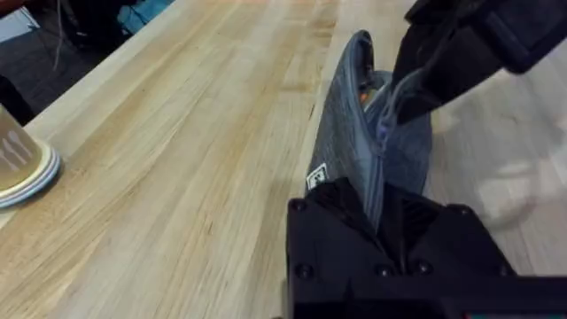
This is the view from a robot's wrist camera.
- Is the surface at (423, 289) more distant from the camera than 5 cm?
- Yes
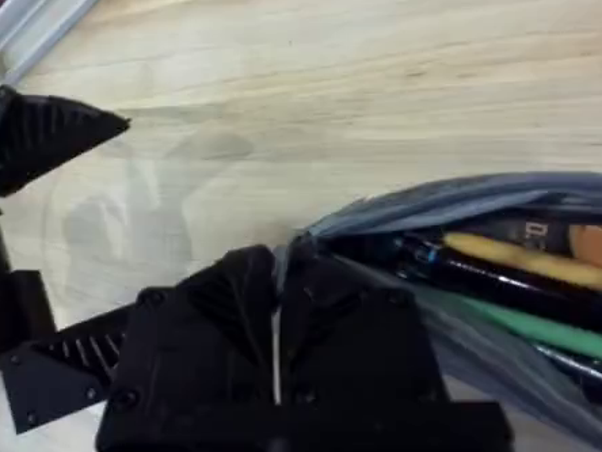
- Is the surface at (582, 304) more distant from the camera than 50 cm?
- No
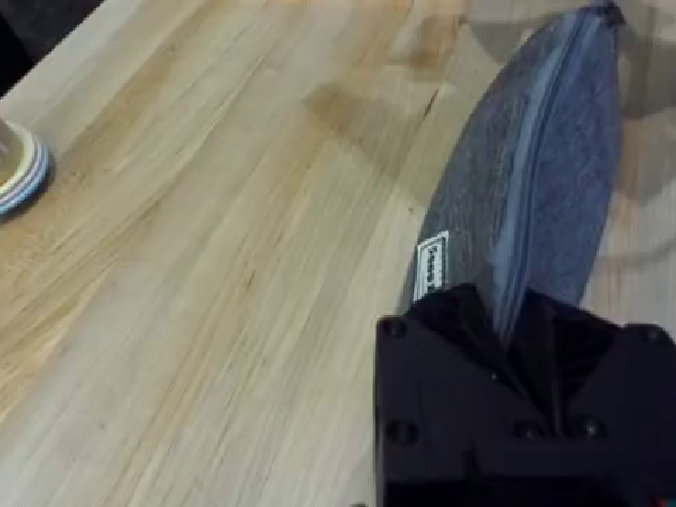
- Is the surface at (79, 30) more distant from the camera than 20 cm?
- Yes
